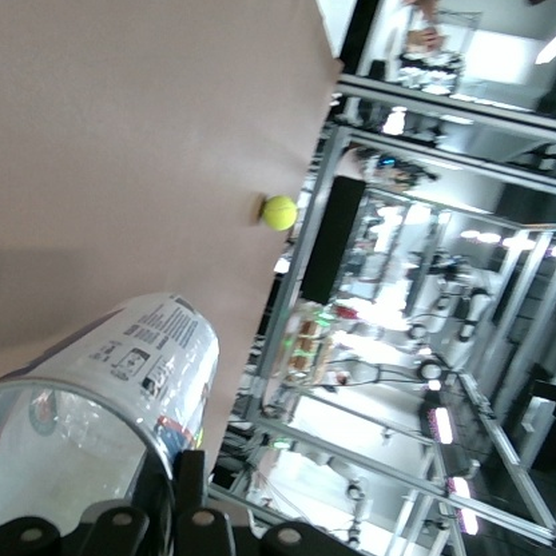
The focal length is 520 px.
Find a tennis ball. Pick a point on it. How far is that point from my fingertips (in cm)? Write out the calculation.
Where the fingertips would meet: pixel (174, 499), depth ~ 16.4 cm
Tennis ball: pixel (278, 210), depth ~ 100.2 cm
Ahead = object depth - fingertip depth = 100.2 - 16.4 = 83.8 cm
Right of the fingertips ~ 14.8 cm
Down from the fingertips ~ -24.2 cm
Straight-line distance = sqrt(ahead**2 + right**2 + down**2) = sqrt(83.8**2 + 14.8**2 + (-24.2)**2) = 88.5 cm
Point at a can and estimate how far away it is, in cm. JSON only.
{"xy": [56, 439], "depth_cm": 20.8}
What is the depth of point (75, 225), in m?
0.42
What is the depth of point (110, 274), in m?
0.51
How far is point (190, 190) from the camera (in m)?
0.63
